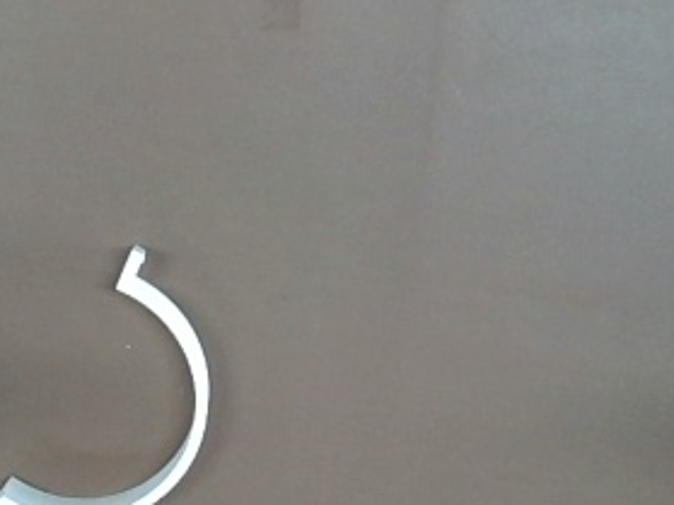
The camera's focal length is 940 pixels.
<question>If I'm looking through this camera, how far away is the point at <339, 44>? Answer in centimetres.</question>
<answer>55.0</answer>
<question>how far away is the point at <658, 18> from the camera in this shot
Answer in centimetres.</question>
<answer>57.2</answer>
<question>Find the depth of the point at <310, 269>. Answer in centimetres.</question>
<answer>56.9</answer>
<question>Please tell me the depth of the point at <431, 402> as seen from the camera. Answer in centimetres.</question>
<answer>59.2</answer>
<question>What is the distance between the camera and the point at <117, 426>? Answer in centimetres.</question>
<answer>56.9</answer>
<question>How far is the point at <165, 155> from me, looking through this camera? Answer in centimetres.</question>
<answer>54.7</answer>
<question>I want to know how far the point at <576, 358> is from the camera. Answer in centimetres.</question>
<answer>59.9</answer>
